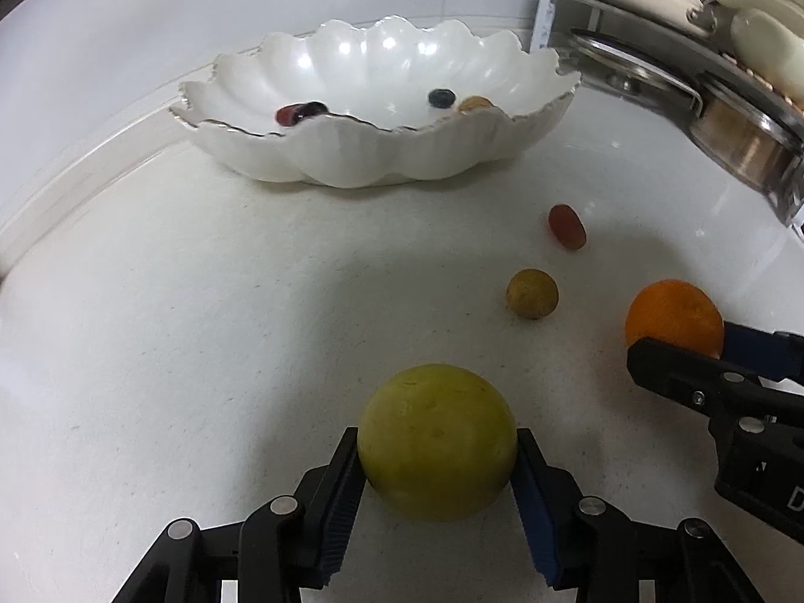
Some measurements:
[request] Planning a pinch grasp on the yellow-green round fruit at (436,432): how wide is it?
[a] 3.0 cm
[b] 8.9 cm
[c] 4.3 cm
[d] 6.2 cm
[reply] c
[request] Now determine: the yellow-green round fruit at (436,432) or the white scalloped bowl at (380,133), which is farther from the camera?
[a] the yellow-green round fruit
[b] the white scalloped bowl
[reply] b
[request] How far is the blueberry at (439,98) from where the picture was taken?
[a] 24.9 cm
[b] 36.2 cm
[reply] a
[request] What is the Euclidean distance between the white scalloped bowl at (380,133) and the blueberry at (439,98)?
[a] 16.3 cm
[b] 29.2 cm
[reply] a
